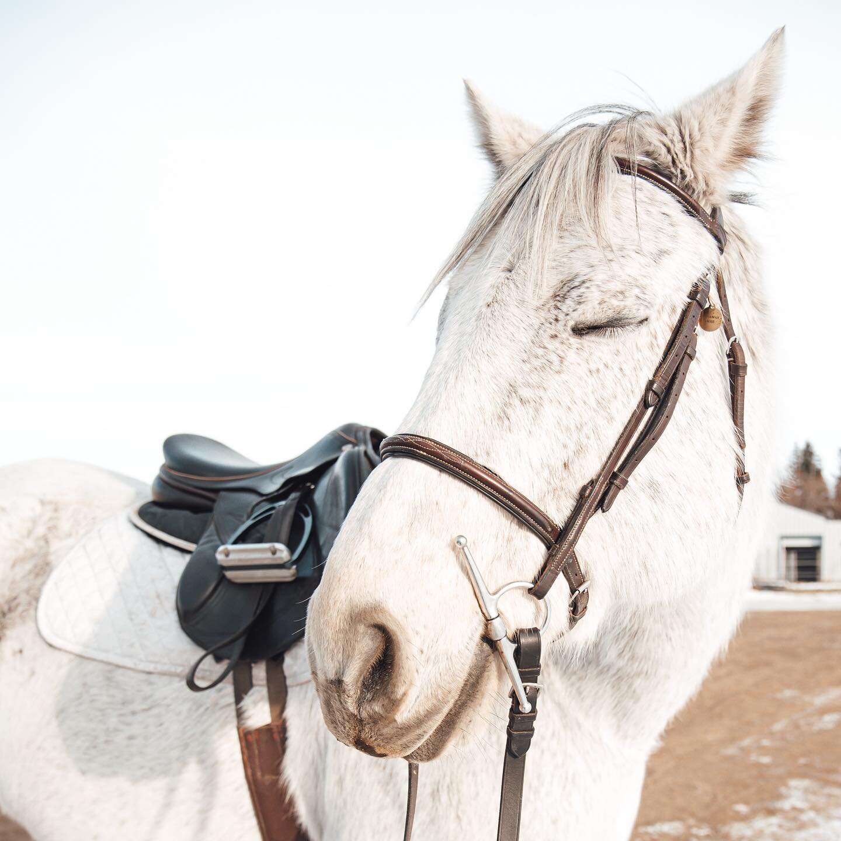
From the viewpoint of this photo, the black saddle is 1.36 meters away.
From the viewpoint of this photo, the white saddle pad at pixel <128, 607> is 1.45 meters away.
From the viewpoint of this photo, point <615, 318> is 1.01 meters away.
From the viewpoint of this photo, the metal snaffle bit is 0.93 meters away.
